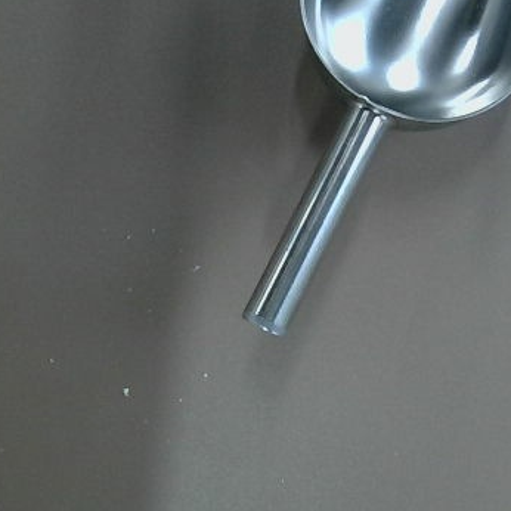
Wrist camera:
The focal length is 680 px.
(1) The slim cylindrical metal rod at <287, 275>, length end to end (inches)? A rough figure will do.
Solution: 4 inches end to end.
